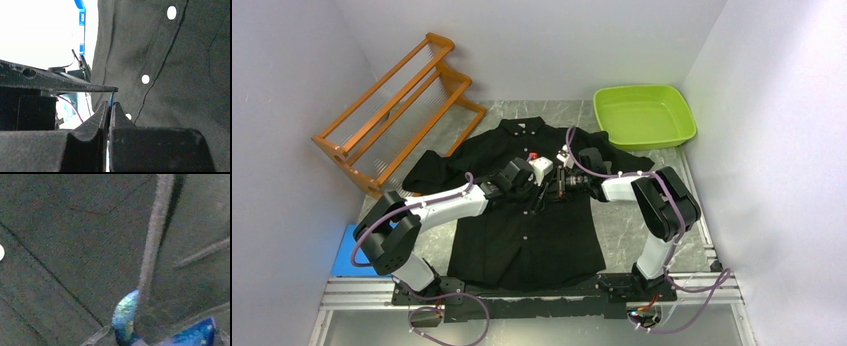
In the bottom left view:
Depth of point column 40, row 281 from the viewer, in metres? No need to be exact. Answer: 0.20m
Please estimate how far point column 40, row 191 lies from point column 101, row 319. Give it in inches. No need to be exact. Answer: 3in
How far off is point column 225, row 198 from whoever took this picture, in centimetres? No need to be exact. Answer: 10cm
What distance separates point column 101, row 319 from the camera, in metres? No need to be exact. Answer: 0.21m
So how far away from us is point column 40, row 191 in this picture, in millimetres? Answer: 202mm
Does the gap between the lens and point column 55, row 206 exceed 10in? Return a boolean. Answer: False
